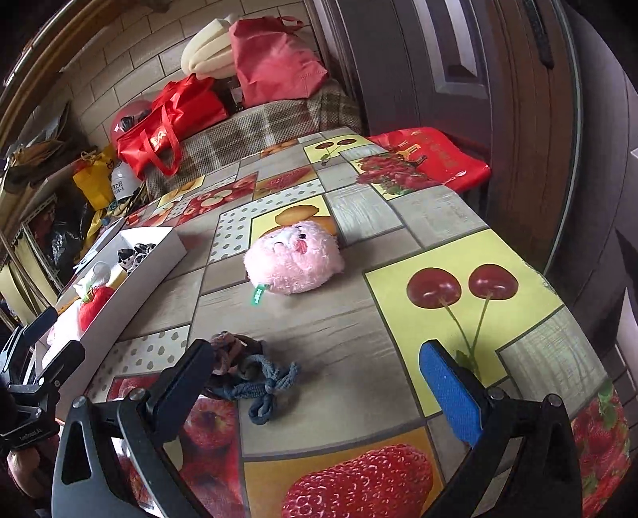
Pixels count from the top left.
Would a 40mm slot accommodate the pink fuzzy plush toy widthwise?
no
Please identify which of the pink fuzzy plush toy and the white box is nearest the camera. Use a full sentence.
Looking at the pink fuzzy plush toy and the white box, what sits nearer the lens is the pink fuzzy plush toy.
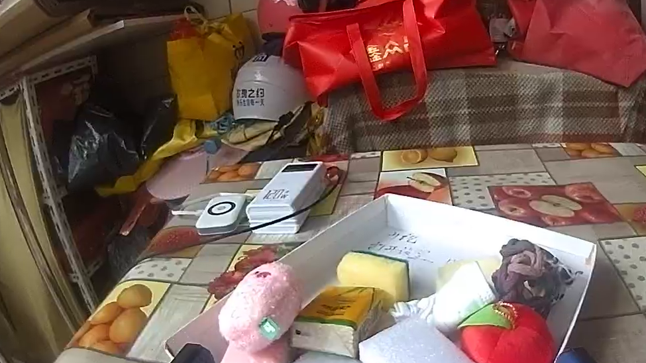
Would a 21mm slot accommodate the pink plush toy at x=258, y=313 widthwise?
no
